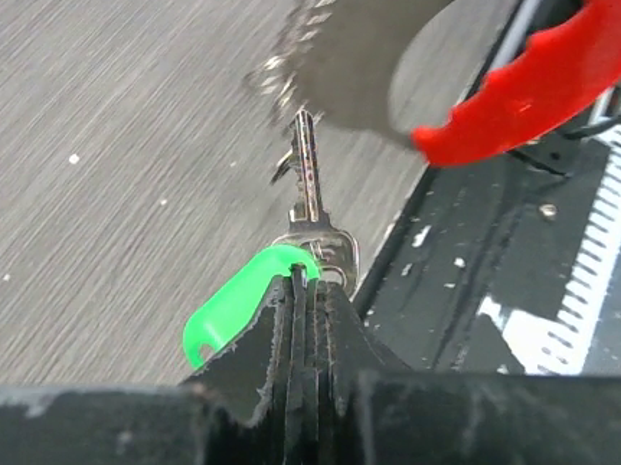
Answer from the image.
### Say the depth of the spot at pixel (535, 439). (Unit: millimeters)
Approximately 33 mm.

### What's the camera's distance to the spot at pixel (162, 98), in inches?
Approximately 14.6 in.

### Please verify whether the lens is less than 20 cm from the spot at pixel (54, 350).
No.

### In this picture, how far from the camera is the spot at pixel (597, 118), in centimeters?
Approximately 40.4 cm.

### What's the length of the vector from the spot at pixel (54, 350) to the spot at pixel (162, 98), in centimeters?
Approximately 17.0 cm.

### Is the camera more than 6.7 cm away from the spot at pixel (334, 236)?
Yes.

